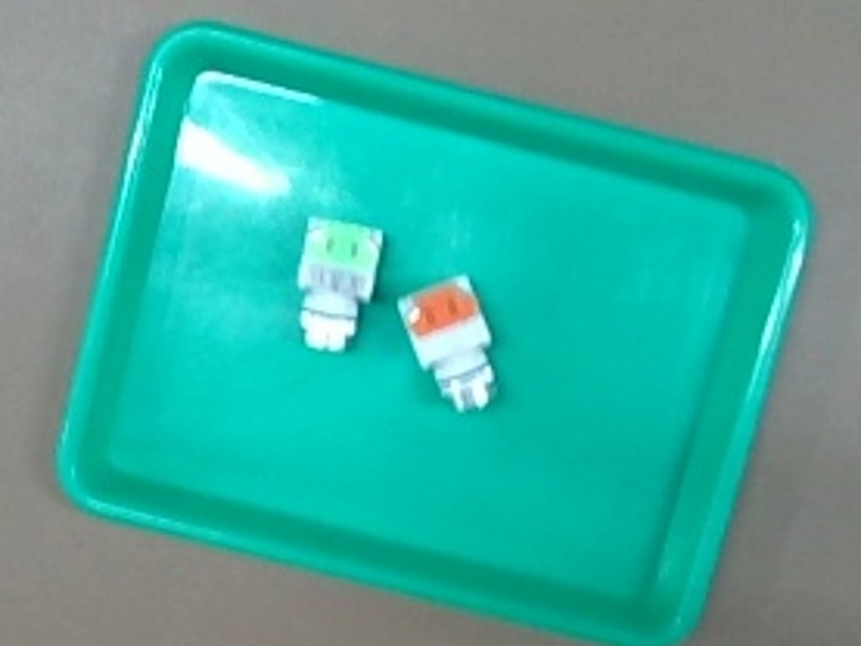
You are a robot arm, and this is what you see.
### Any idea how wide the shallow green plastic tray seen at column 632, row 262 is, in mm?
335

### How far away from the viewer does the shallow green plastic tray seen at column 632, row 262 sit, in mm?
618

